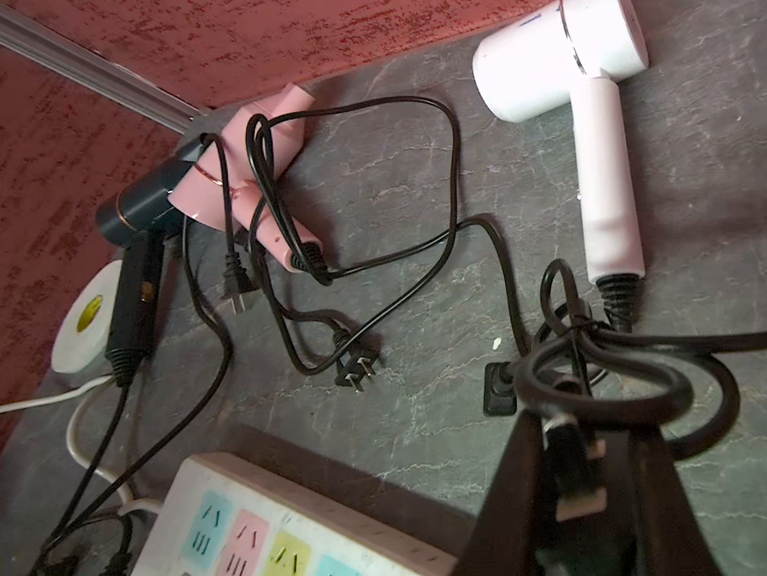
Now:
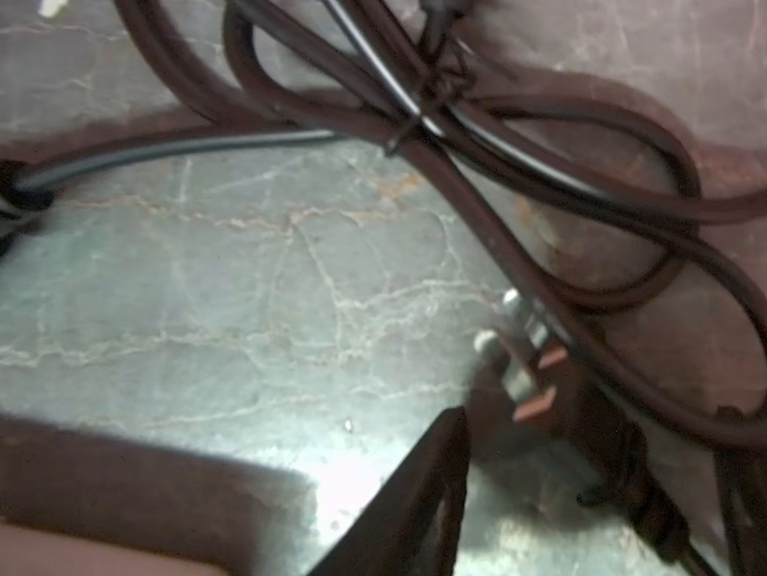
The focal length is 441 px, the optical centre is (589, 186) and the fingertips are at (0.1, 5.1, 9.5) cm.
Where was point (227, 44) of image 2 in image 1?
[540, 335]
